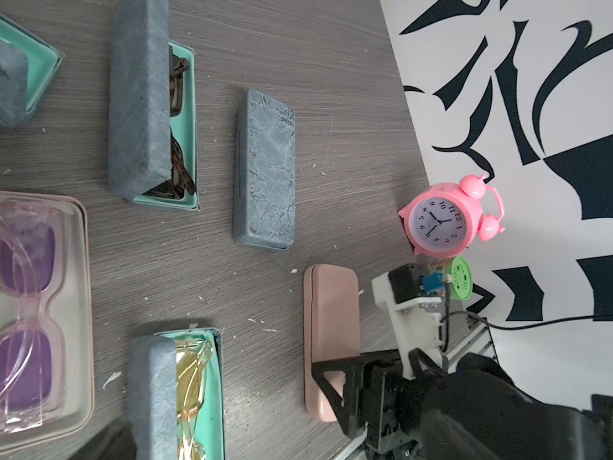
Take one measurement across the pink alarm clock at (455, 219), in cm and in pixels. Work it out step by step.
True size: about 9.8 cm
Edge pixels: (439, 184), (467, 246)
Apparent size = sqrt((467 - 439)^2 + (246 - 184)^2) = 68 px
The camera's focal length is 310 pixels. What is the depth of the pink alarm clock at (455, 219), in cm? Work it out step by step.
Distance from the camera = focal length * true size / apparent size = 310 * 9.8 / 68 = 44.7 cm
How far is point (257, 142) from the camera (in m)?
0.328
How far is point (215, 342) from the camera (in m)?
0.298
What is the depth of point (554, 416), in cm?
13.3
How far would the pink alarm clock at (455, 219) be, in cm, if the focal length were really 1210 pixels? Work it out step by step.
Distance from the camera = focal length * true size / apparent size = 1210 * 9.8 / 68 = 174.4 cm
